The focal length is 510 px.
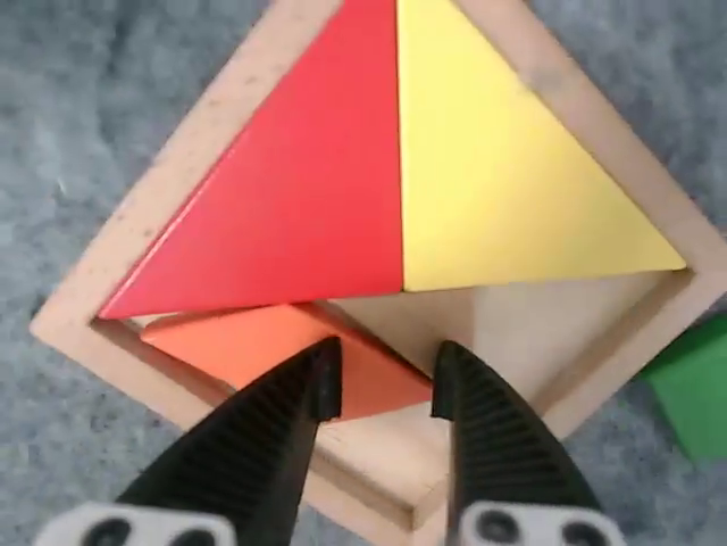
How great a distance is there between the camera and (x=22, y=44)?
0.347ft

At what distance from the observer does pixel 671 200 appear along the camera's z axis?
0.11 meters

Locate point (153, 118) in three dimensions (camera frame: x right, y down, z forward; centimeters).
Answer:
(-4.4, -3.2, 11.2)

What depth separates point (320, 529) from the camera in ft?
0.50

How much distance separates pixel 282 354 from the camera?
5.04 inches

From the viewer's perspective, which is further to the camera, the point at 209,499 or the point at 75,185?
the point at 75,185

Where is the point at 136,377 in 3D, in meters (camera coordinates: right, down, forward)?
(-0.052, 0.026, 0.122)

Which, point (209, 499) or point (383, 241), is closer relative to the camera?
point (209, 499)

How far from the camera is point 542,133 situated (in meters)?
0.11

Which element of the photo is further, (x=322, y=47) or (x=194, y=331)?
(x=194, y=331)

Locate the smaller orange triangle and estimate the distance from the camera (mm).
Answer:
[261,342], 126 mm

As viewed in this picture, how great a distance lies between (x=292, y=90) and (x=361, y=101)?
1.4 centimetres

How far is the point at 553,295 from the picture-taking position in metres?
0.13

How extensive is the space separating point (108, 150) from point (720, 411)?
0.16 metres

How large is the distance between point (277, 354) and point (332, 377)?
2.0 centimetres

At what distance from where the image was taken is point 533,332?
0.13m

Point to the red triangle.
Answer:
(294, 193)

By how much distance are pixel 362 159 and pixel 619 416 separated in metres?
0.10

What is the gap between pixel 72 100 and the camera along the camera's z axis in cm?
11.0
